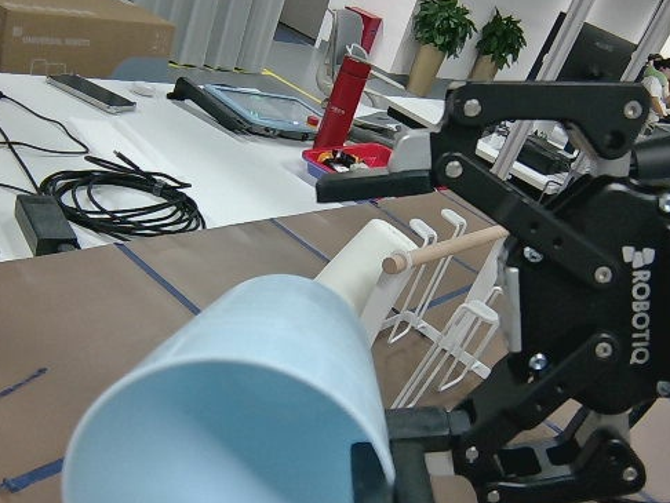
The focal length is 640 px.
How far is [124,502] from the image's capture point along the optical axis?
6.61 inches

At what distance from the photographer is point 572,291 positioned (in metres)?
0.21

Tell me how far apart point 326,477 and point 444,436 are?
0.164ft

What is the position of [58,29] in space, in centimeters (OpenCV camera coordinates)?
(-116.0, -93.2, 270.6)

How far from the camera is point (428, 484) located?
0.444 feet

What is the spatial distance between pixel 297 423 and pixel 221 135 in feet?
3.88

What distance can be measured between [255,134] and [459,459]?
1.23m

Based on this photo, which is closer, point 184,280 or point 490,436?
point 490,436

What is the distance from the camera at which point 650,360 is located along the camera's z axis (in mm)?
211

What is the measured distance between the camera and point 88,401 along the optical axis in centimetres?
49.5

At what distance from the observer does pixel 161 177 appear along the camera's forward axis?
1.03 metres

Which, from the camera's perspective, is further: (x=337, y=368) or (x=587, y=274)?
(x=587, y=274)

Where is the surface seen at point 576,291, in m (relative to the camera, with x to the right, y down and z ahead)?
(0.079, 0.013, 0.208)

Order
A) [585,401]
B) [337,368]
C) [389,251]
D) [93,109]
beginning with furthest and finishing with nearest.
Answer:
[93,109] → [389,251] → [585,401] → [337,368]

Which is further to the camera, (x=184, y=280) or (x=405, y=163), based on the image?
(x=184, y=280)

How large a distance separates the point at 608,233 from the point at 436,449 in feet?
0.31

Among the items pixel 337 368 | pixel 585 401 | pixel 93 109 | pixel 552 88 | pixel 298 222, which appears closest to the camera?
pixel 337 368

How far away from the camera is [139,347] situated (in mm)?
567

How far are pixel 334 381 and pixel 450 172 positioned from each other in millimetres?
83

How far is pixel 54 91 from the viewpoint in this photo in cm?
121.4

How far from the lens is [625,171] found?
0.674ft

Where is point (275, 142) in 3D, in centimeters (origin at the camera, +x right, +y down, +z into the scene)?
(-13.0, -23.7, 139.6)

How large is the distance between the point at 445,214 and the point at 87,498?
1.754ft
